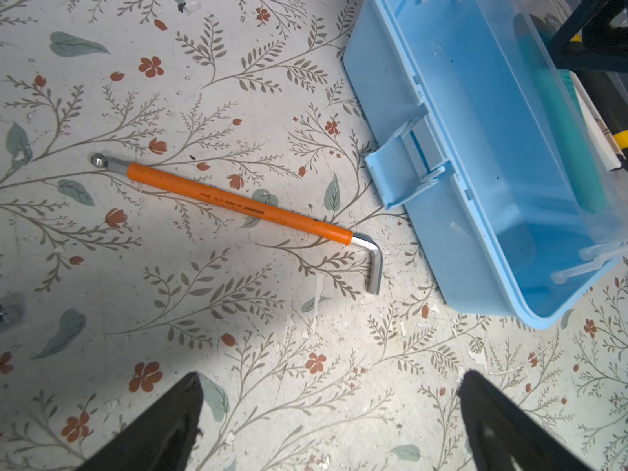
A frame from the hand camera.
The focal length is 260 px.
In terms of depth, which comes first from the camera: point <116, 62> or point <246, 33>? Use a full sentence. Of point <246, 33> and point <116, 62>, the one nearer the lens is point <116, 62>.
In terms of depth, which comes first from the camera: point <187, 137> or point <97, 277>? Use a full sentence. Of point <97, 277> and point <187, 137>, the one nearer the lens is point <97, 277>.
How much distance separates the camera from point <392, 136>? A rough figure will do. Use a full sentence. The distance between the lens and point <392, 136> is 20 cm.
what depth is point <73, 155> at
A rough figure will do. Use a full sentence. Point <73, 155> sits 18 cm from the camera.
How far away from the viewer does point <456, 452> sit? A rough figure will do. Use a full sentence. Looking through the camera, point <456, 452> is about 20 cm away.
